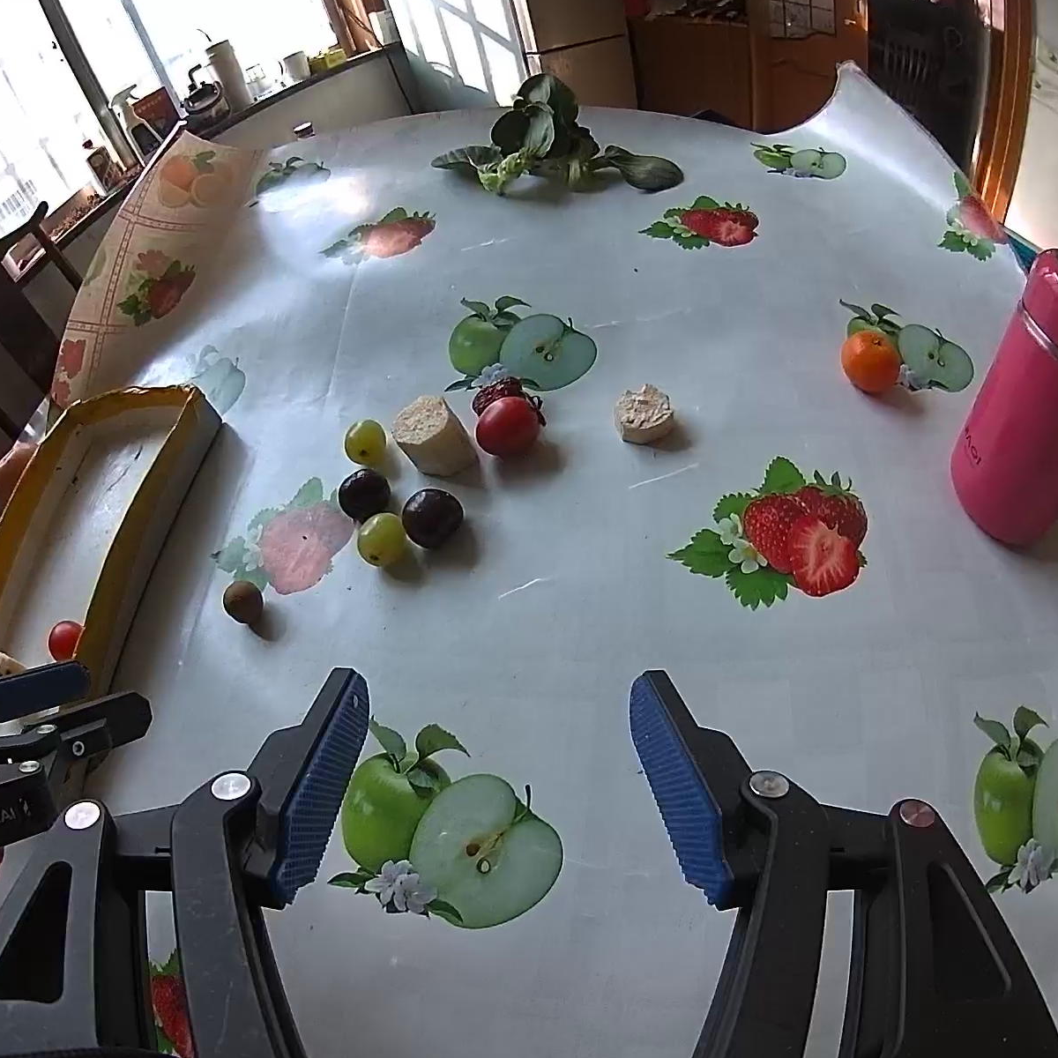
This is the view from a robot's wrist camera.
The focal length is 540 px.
Planning a pinch grasp: is the tomato located at <509, 427> narrower than the 2 cm finger gap?
=> No
Could you tell me how far apart the brown round fruit located at <430, 515> and the tomato located at <509, 427> really are?
=> Approx. 6.1 cm
Estimate the brown round fruit located at <430, 515>'s real width, not how big it looks in the image.
=> Approx. 2.8 cm
